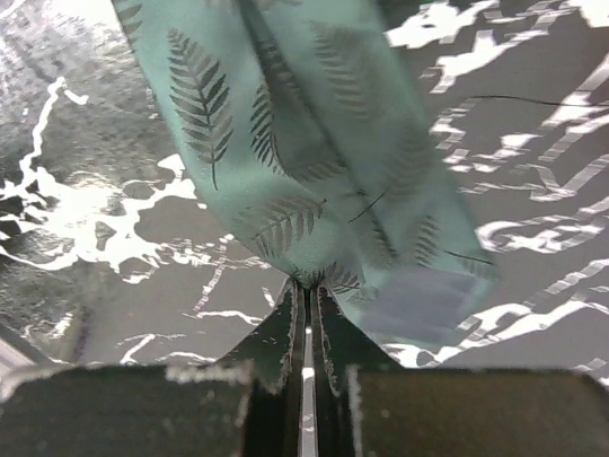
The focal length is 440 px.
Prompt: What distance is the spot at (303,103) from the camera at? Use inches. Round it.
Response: Approximately 6 in.

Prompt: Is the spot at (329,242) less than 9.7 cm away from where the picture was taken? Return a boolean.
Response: False

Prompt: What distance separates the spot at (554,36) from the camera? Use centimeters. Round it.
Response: Approximately 13 cm.

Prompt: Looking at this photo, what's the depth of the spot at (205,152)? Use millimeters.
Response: Approximately 131 mm.

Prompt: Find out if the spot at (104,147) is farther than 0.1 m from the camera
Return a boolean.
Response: True

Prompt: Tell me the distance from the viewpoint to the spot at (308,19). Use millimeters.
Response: Approximately 132 mm.

